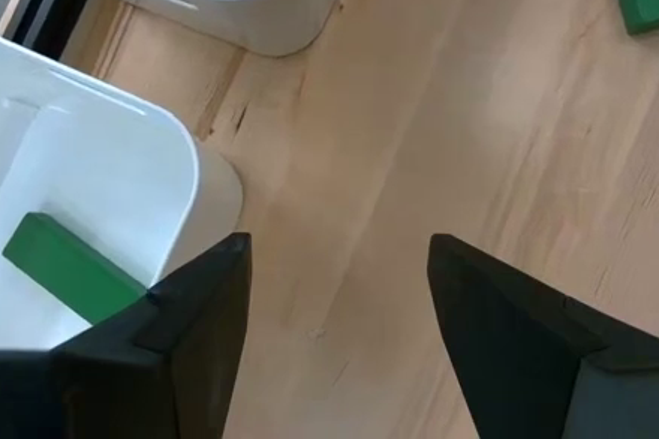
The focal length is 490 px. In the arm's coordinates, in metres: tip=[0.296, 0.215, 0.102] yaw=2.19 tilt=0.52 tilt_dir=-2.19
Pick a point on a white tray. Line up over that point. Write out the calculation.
White tray: pixel (17, 170)
Where the gripper would land: (374, 250)
Offset right in the picture ≈ -0.181 m
Offset up in the picture ≈ 0.042 m
Picture right, in the arm's axes = (cos(yaw), sin(yaw)) = (cos(2.19), sin(2.19)) = (-0.580, 0.814)
Picture up, in the arm's axes = (-sin(yaw), cos(yaw)) = (-0.814, -0.580)
Move = offset right × picture right + offset up × picture up = -0.181 × (-0.580, 0.814) + 0.042 × (-0.814, -0.580) = (0.071, -0.172) m
Target = tip + move = (0.296, 0.215) + (0.071, -0.172) = (0.367, 0.043) m
Distance to move = √(0.071² + (-0.172)²) = 0.186 m
Lined up to begin with (within 0.02 m)? 0.186 ≥ 0.02, so no
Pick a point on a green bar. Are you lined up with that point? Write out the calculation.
Green bar: pixel (68, 267)
Where the gripper would land: (374, 250)
Offset right in the picture ≈ -0.141 m
Offset up in the picture ≈ -0.007 m
Picture right, in the arm's axes = (cos(yaw), sin(yaw)) = (cos(2.19), sin(2.19)) = (-0.580, 0.814)
Picture up, in the arm's axes = (-sin(yaw), cos(yaw)) = (-0.814, -0.580)
Move = offset right × picture right + offset up × picture up = -0.141 × (-0.580, 0.814) + (-0.007) × (-0.814, -0.580) = (0.087, -0.111) m
Target = tip + move = (0.296, 0.215) + (0.087, -0.111) = (0.383, 0.104) m
Distance to move = √(0.087² + (-0.111)²) = 0.141 m
Lined up (within 0.02 m)? 0.141 ≥ 0.02, so no
